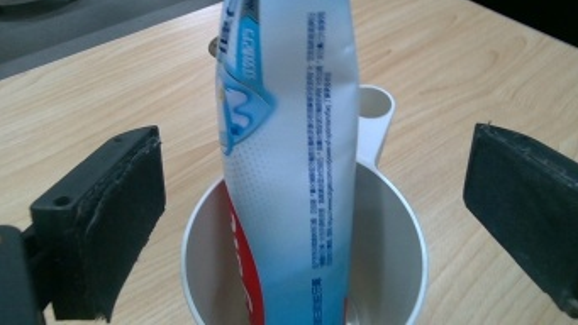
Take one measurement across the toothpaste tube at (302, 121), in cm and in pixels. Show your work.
Physical size ≈ 4.1 cm
Endpoints: (219, 121), (356, 121)
Size in the image = 356 - 219 = 137 px
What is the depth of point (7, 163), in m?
0.267
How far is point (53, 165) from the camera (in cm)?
26.5
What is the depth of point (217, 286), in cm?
13.6
